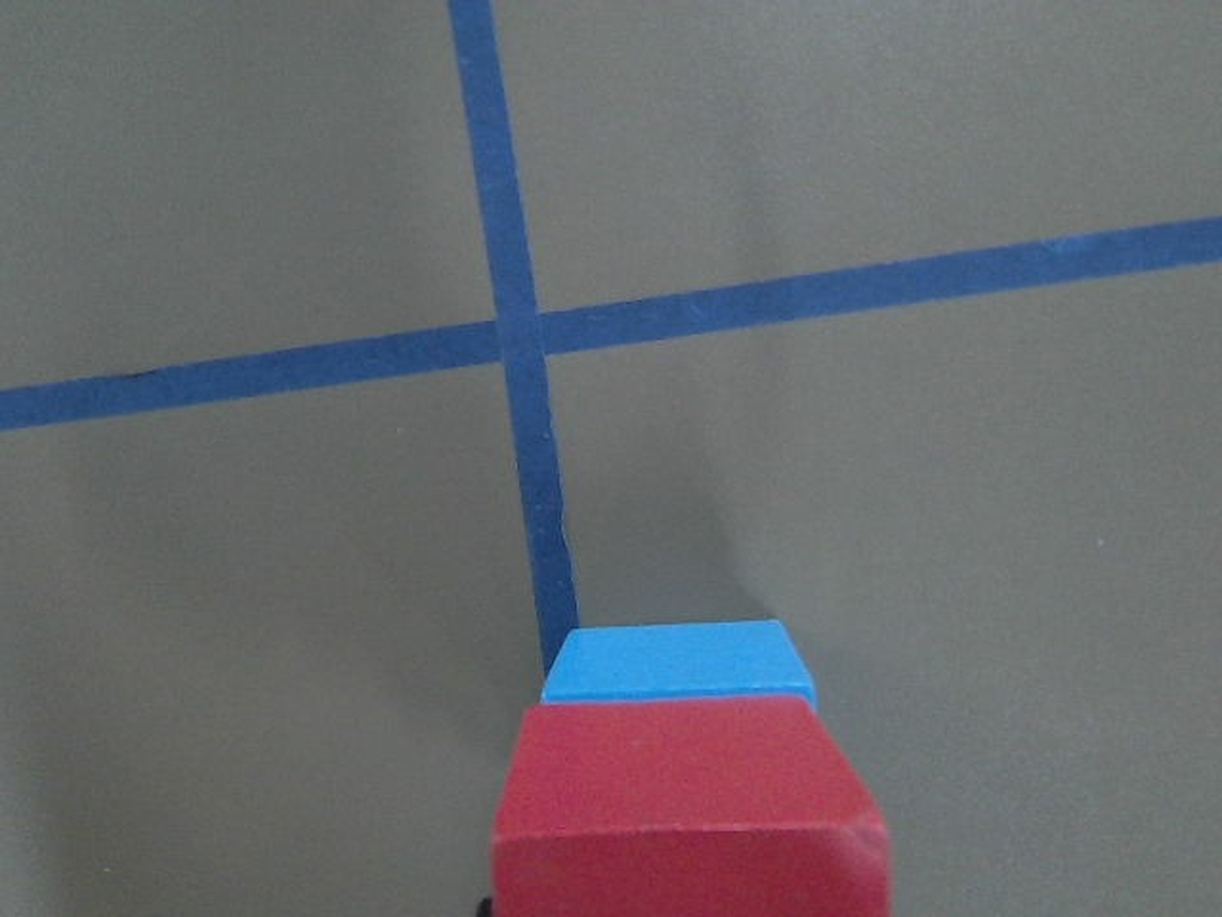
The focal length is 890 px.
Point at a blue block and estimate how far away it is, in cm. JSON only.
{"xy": [671, 663], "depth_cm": 18.0}
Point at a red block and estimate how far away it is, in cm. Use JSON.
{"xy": [688, 786], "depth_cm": 13.2}
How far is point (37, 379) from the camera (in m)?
0.220
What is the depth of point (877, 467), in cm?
20.7
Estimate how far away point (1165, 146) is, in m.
0.199
